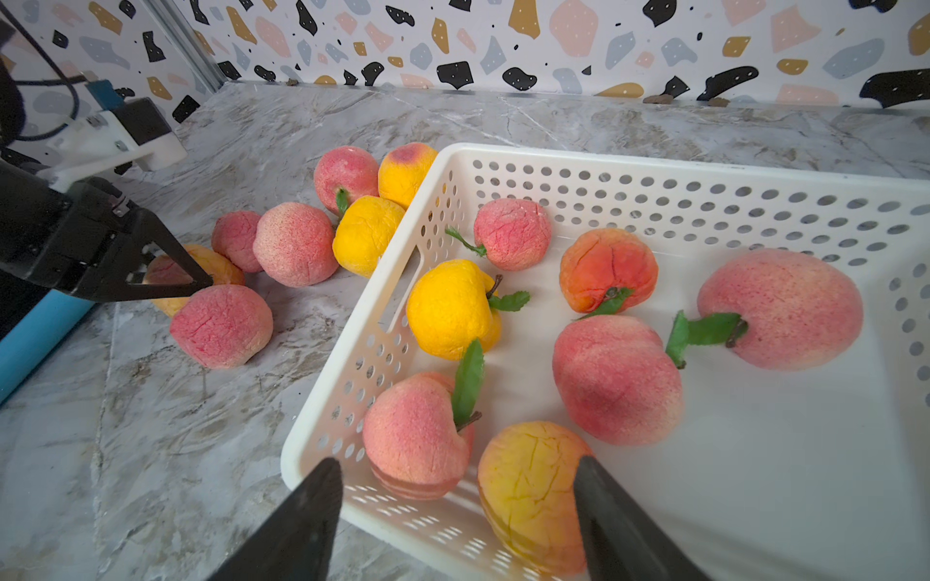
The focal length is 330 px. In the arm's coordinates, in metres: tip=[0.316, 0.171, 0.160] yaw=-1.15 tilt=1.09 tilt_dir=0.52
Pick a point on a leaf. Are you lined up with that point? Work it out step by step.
Leaf: at (470, 374)
Going straight down, the gripper lands at: (491, 501)
Error right in the image ≈ -0.010 m
Error up in the image ≈ 0.064 m
Image right, in the arm's axes = (cos(yaw), sin(yaw)) = (cos(-1.15), sin(-1.15)) = (0.408, -0.913)
Image up, in the arm's axes = (-sin(yaw), cos(yaw)) = (0.913, 0.408)
Move = error right × image right + error up × image up = -0.010 × (0.408, -0.913) + 0.064 × (0.913, 0.408) = (0.054, 0.035) m
Goal = tip + move = (0.316, 0.171) + (0.054, 0.035) = (0.370, 0.206) m
Length of the move = √(0.054² + 0.035²) = 0.064 m
Lined up (within 0.02 m)? 0.064 ≥ 0.02, so no
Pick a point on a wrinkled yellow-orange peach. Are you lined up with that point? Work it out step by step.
Wrinkled yellow-orange peach: at (528, 466)
Going straight down, the gripper lands at: (491, 501)
Error right in the image ≈ 0.020 m
Error up in the image ≈ 0.014 m
Image right, in the arm's axes = (cos(yaw), sin(yaw)) = (cos(-1.15), sin(-1.15)) = (0.408, -0.913)
Image up, in the arm's axes = (-sin(yaw), cos(yaw)) = (0.913, 0.408)
Move = error right × image right + error up × image up = 0.020 × (0.408, -0.913) + 0.014 × (0.913, 0.408) = (0.021, -0.013) m
Goal = tip + move = (0.316, 0.171) + (0.021, -0.013) = (0.337, 0.158) m
Length of the move = √(0.021² + (-0.013)²) = 0.025 m
Lined up (within 0.02 m)? 0.025 ≥ 0.02, so no
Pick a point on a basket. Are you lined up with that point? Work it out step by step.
Basket: at (782, 485)
Going straight down, the gripper lands at: (491, 501)
Error right in the image ≈ 0.167 m
Error up in the image ≈ 0.011 m
Image right, in the arm's axes = (cos(yaw), sin(yaw)) = (cos(-1.15), sin(-1.15)) = (0.408, -0.913)
Image up, in the arm's axes = (-sin(yaw), cos(yaw)) = (0.913, 0.408)
Move = error right × image right + error up × image up = 0.167 × (0.408, -0.913) + 0.011 × (0.913, 0.408) = (0.078, -0.148) m
Goal = tip + move = (0.316, 0.171) + (0.078, -0.148) = (0.394, 0.023) m
Length of the move = √(0.078² + (-0.148)²) = 0.167 m
Lined up (within 0.02 m)? 0.167 ≥ 0.02, so no
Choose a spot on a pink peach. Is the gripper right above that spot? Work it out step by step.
Pink peach: at (618, 378)
Going straight down, the gripper lands at: (491, 501)
Error right in the image ≈ 0.073 m
Error up in the image ≈ 0.052 m
Image right, in the arm's axes = (cos(yaw), sin(yaw)) = (cos(-1.15), sin(-1.15)) = (0.408, -0.913)
Image up, in the arm's axes = (-sin(yaw), cos(yaw)) = (0.913, 0.408)
Move = error right × image right + error up × image up = 0.073 × (0.408, -0.913) + 0.052 × (0.913, 0.408) = (0.077, -0.045) m
Goal = tip + move = (0.316, 0.171) + (0.077, -0.045) = (0.393, 0.126) m
Length of the move = √(0.077² + (-0.045)²) = 0.089 m
Lined up (within 0.02 m)? 0.089 ≥ 0.02, so no
